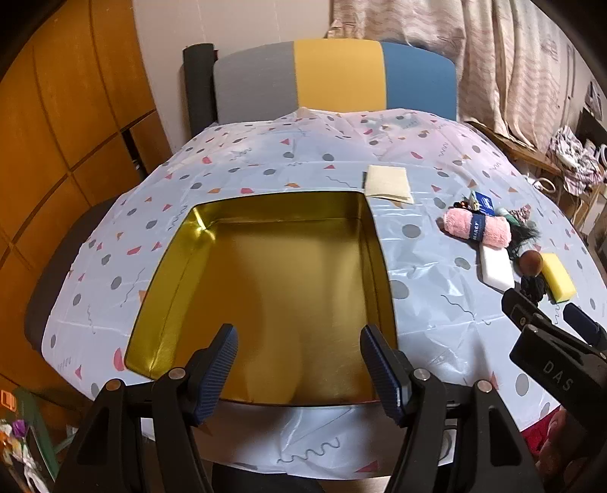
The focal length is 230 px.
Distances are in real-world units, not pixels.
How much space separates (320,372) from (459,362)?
0.16m

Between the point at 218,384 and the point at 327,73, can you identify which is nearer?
the point at 218,384

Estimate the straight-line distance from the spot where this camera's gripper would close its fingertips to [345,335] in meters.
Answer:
0.13

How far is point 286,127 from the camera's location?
637 mm

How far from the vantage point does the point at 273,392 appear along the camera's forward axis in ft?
0.69

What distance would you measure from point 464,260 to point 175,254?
0.44 m

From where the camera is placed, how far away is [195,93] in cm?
84.5

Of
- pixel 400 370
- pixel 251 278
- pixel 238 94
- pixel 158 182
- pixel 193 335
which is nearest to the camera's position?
pixel 400 370

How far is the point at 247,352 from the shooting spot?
0.24m

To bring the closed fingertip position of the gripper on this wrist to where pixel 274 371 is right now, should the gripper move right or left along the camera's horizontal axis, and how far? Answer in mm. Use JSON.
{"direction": "left", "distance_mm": 25}

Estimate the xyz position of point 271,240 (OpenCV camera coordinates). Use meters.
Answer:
(-0.041, -0.037, 0.347)

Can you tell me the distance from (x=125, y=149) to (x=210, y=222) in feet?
3.26

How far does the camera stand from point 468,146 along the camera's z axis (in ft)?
1.62

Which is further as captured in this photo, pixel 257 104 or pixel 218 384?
pixel 257 104

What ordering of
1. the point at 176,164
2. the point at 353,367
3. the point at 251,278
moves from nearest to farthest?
the point at 353,367
the point at 251,278
the point at 176,164

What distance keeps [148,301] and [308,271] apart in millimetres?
209

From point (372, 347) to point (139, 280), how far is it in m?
0.38

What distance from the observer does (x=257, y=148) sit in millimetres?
571

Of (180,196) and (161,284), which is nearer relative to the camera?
(161,284)

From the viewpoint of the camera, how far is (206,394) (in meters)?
0.07

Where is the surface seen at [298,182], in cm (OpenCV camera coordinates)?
(0.0, -16.5, 44.5)

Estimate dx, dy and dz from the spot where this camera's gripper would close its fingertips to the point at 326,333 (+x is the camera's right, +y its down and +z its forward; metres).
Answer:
(0.031, 0.040, 0.117)

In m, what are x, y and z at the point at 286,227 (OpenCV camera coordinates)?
(-0.018, -0.058, 0.360)

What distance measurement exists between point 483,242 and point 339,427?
34.3 cm

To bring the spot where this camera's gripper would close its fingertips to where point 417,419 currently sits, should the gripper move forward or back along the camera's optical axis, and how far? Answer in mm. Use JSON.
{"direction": "back", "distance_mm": 78}

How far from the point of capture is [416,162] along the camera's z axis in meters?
0.52

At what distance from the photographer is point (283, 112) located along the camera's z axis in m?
0.85
